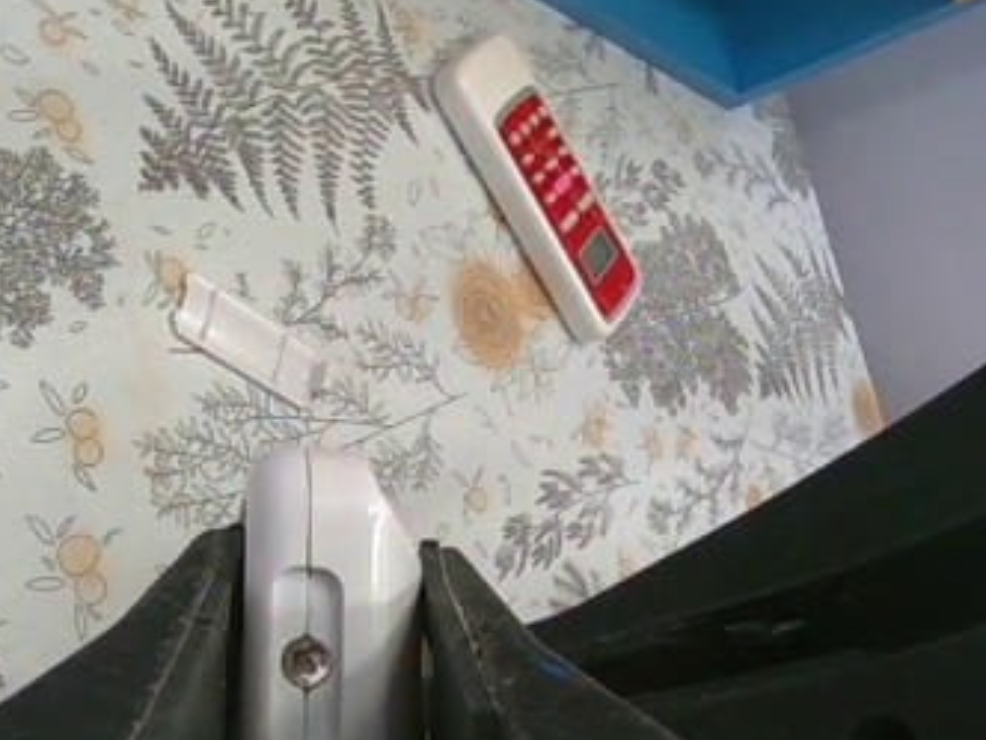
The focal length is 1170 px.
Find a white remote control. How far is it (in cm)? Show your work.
Position in the image: (491, 102)
Edge pixels: (463, 51), (619, 318)
Size in pixels = √((619 - 463)² + (318 - 51)²) = 309 px
True size ≈ 13.1 cm
Depth = focal length · true size / size in pixels = 1170 · 13.1 / 309 = 49.6 cm
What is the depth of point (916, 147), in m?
0.734
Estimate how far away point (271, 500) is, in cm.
12.3
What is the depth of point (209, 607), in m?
0.116
